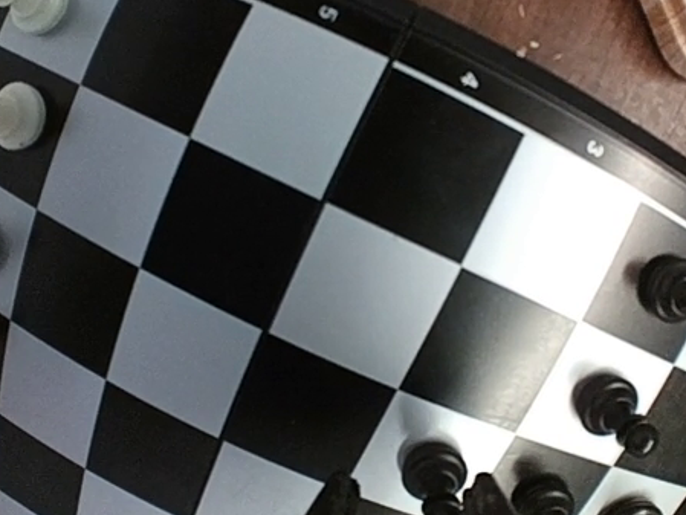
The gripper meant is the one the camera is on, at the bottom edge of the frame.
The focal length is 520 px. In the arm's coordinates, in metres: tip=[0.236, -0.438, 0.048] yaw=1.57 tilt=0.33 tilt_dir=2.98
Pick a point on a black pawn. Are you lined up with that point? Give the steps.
Black pawn: pixel (434, 469)
Spot straight below the gripper: (407, 445)
Offset right in the image ~ 0.006 m
Offset up in the image ~ -0.004 m
Image right, in the arm's axes = (cos(yaw), sin(yaw)) = (cos(1.57), sin(1.57)) = (0.001, 1.000)
Image up, in the arm's axes = (-sin(yaw), cos(yaw)) = (-1.000, 0.001)
Move = offset right * image right + offset up * image up = 0.006 * (0.001, 1.000) + (-0.004) * (-1.000, 0.001) = (0.004, 0.006) m
Target = tip + move = (0.236, -0.438) + (0.004, 0.006) = (0.240, -0.432) m
Length of the move = sqrt(0.004**2 + 0.006**2) = 0.007 m
Lined up (within 0.02 m)? 0.007 < 0.02, so yes
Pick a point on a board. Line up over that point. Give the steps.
Board: pixel (317, 233)
Spot straight below the gripper: (407, 445)
Offset right in the image ~ -0.019 m
Offset up in the image ~ 0.050 m
Image right, in the arm's axes = (cos(yaw), sin(yaw)) = (cos(1.57), sin(1.57)) = (0.001, 1.000)
Image up, in the arm's axes = (-sin(yaw), cos(yaw)) = (-1.000, 0.001)
Move = offset right * image right + offset up * image up = -0.019 * (0.001, 1.000) + 0.050 * (-1.000, 0.001) = (-0.050, -0.019) m
Target = tip + move = (0.236, -0.438) + (-0.050, -0.019) = (0.186, -0.457) m
Length of the move = sqrt((-0.050)**2 + (-0.019)**2) = 0.053 m
Already lined up (within 0.02 m)? 0.053 >= 0.02, so no
